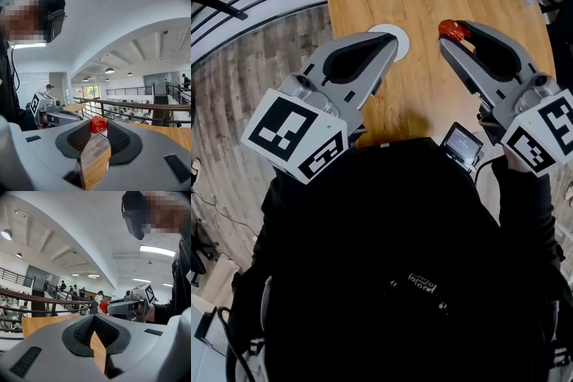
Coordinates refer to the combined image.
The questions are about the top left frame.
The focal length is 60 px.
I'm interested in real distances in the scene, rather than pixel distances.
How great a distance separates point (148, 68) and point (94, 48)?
464.5 cm

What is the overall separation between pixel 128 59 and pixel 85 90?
4736 mm

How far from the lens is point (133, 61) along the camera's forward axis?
11.858 ft

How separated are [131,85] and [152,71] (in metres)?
2.200

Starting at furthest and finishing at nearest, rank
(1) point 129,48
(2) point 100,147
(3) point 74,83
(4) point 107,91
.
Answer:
(4) point 107,91 > (3) point 74,83 > (1) point 129,48 > (2) point 100,147

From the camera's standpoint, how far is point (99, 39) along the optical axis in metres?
0.897

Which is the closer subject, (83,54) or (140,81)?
(83,54)

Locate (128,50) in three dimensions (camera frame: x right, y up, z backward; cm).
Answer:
(185.3, 255.2, -259.2)

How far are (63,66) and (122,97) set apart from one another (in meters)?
5.496

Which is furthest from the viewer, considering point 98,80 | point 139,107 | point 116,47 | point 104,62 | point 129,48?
point 98,80

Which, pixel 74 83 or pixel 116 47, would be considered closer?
pixel 116 47

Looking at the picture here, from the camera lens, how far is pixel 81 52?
1.571 meters

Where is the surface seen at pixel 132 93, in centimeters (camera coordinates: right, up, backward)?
(330.7, 13.5, -479.3)

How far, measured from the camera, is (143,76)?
12.529 ft

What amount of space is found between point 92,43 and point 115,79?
5.282 m

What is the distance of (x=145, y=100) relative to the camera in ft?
13.638

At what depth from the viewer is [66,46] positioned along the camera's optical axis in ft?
6.076

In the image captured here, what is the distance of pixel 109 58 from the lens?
10.259 ft

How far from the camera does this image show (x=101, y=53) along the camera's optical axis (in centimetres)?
103.4

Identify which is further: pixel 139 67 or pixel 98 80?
pixel 98 80

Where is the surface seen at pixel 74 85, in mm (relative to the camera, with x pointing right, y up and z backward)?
(-1754, 854, -4776)

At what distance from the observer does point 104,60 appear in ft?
11.166

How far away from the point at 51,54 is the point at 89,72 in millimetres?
3243
